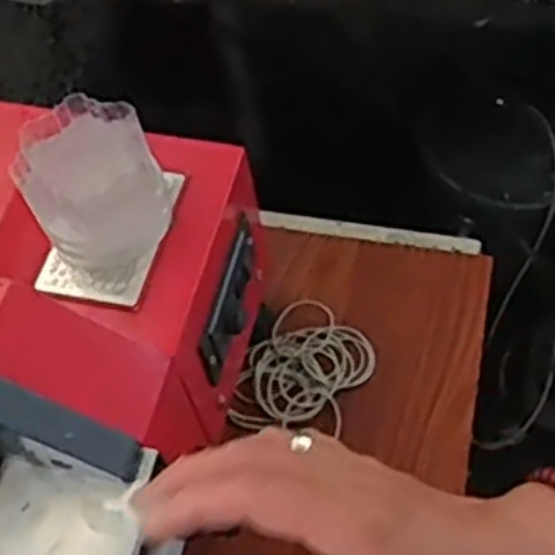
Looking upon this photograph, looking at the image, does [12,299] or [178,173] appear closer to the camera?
[12,299]

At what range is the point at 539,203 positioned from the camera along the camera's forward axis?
3.999ft

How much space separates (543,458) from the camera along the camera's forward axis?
1403mm

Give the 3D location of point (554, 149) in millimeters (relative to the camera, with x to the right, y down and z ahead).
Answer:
(372, -173, 1197)

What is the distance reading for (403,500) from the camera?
34.8cm

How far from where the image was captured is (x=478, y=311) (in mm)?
710

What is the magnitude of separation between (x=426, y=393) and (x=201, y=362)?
0.655ft

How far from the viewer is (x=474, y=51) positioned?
1.152 meters

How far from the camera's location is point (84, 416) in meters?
0.474

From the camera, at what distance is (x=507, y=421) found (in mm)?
1404

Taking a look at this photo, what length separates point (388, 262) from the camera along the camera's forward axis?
0.749 m

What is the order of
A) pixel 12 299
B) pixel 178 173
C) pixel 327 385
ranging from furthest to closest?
1. pixel 327 385
2. pixel 178 173
3. pixel 12 299

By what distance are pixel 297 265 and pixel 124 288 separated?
239 mm

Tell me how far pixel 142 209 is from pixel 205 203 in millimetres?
44

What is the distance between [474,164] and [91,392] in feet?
2.786

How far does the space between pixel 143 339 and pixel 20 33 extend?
1.029 m

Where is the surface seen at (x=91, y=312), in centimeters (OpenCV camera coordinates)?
(-10.6, 1.9, 53.5)

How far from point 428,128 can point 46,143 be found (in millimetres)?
793

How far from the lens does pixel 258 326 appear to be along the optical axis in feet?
2.391

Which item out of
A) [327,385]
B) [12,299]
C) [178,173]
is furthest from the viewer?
[327,385]

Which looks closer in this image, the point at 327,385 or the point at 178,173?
the point at 178,173

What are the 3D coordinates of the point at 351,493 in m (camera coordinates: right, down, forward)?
(0.028, 0.079, 0.345)

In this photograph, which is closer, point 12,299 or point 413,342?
point 12,299
